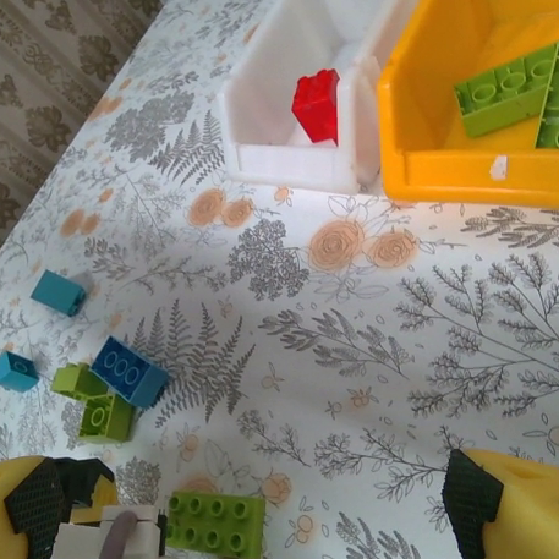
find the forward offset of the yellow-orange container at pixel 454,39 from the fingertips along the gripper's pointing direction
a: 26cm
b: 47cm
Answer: a
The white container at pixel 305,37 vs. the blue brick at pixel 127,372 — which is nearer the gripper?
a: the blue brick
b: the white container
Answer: a
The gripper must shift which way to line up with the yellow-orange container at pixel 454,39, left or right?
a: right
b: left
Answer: a
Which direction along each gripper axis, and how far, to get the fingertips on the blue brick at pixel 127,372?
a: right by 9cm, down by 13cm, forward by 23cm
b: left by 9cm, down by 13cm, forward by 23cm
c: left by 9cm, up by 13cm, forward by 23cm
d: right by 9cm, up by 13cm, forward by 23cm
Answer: b
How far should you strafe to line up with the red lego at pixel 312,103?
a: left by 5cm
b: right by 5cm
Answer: b
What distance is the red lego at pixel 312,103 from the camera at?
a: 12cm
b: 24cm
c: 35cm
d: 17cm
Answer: c
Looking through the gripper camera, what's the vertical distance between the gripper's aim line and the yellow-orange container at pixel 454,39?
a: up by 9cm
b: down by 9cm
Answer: a
